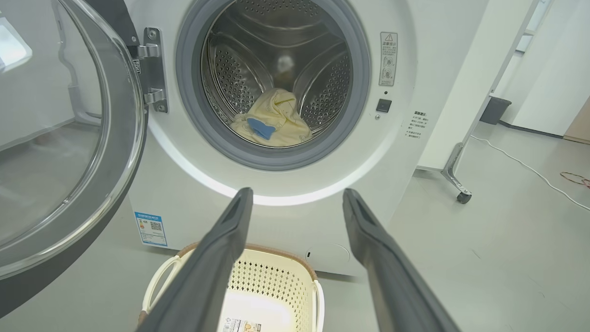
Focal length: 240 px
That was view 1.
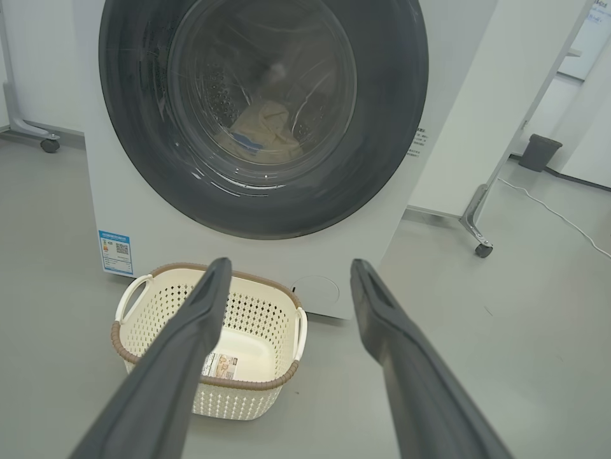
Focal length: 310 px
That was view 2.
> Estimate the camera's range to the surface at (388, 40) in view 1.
Approximately 33.8 cm.
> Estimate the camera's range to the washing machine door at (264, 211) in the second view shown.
Roughly 53.3 cm from the viewpoint.
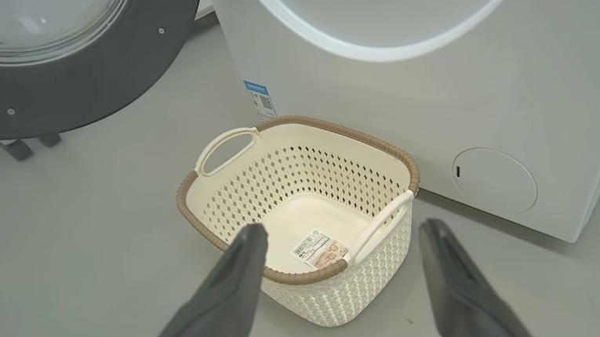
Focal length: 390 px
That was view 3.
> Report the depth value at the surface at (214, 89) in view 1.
Around 47.0 cm.
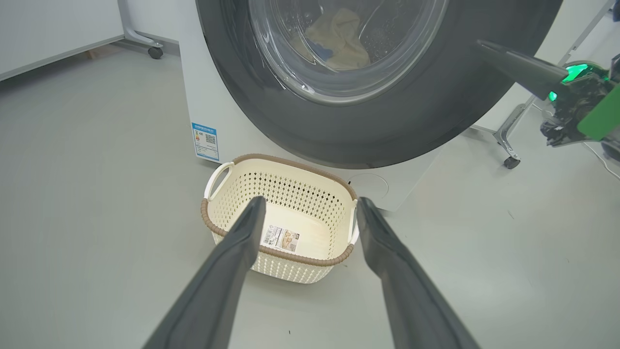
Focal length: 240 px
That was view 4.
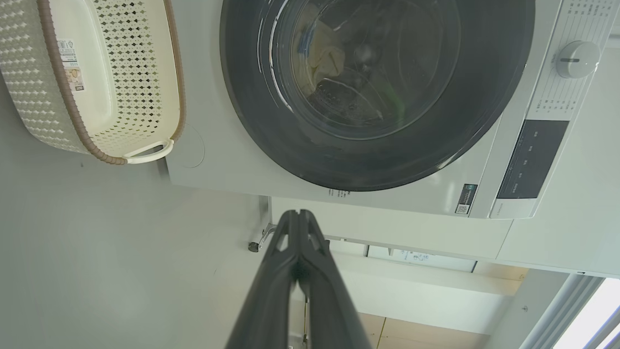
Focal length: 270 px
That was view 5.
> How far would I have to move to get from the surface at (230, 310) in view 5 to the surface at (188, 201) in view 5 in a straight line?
I get 67.1 cm.
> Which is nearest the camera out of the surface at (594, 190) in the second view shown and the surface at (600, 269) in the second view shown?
The surface at (600, 269) in the second view shown, I think.
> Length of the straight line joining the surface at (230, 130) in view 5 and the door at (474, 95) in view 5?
I'd say 43.3 cm.
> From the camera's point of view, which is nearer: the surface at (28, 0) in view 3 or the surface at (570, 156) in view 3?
The surface at (570, 156) in view 3, I think.
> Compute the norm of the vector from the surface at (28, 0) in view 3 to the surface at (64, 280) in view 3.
About 41.8 cm, straight-line.
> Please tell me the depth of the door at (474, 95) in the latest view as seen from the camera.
Looks like 43.6 cm.
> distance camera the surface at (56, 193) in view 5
I'd say 39.1 cm.
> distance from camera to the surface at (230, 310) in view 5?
Its depth is about 117.5 cm.
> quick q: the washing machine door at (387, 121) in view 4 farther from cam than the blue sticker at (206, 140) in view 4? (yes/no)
No.
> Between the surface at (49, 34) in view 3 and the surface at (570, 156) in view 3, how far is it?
Around 54.3 cm.
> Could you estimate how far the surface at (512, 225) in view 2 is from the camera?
I'd estimate 156.7 cm.
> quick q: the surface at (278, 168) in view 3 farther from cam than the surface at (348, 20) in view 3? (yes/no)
Yes.
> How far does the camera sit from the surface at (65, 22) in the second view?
86.8 cm.
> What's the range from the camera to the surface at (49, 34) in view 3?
43.2 cm or so.
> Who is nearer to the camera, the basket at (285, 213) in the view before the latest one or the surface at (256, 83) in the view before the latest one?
That would be the surface at (256, 83) in the view before the latest one.
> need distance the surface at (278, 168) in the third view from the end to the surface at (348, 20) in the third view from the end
Close to 23.8 cm.
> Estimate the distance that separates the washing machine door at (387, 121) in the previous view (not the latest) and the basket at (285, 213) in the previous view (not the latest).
About 32.1 cm apart.
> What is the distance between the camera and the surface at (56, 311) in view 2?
The depth is 56.5 cm.
